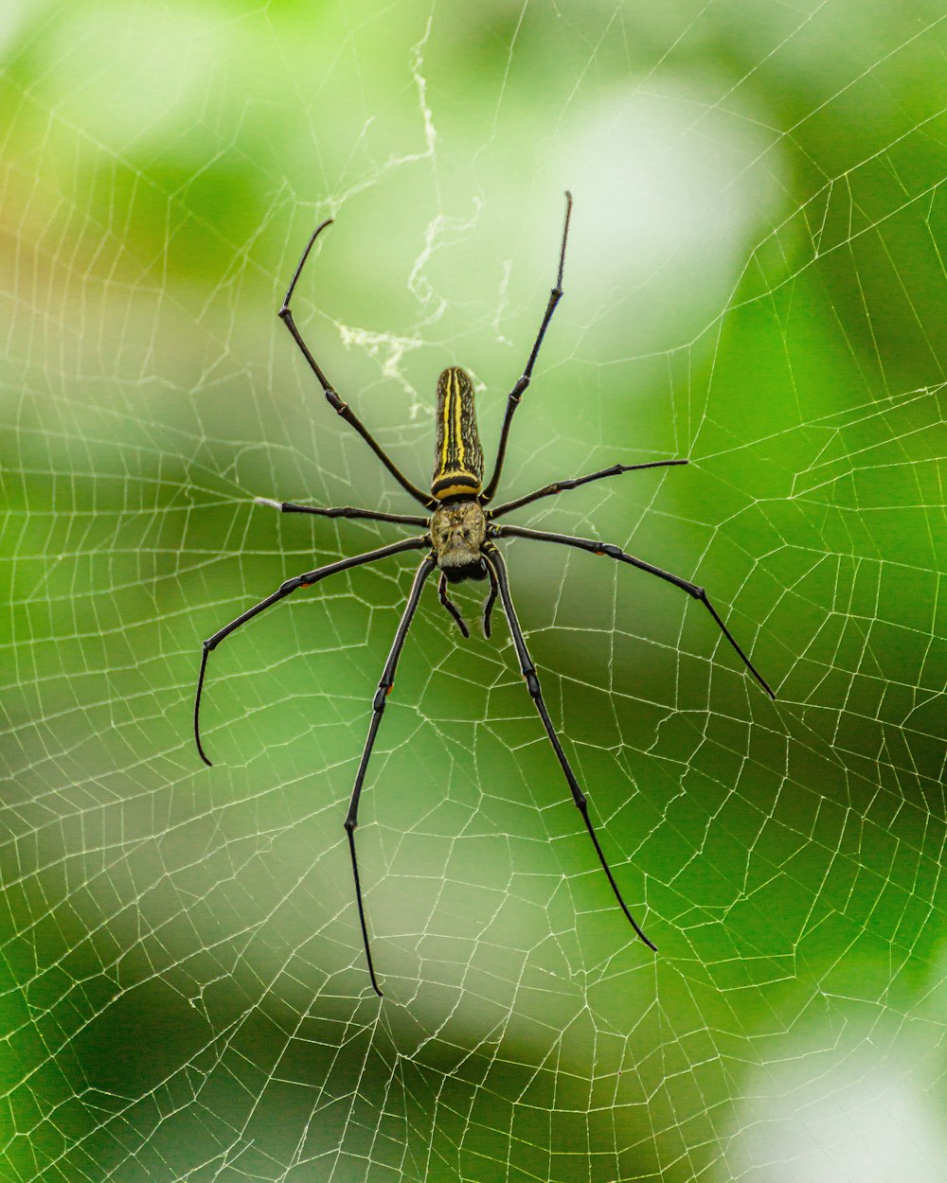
| the golden orb weaver spider near (x=455, y=548) distance from lens | 207mm. |
| the golden orb weaver spider near (x=455, y=548) grip opening | 91mm. |
| true length of the golden orb weaver spider near (x=455, y=548) | 150mm. |
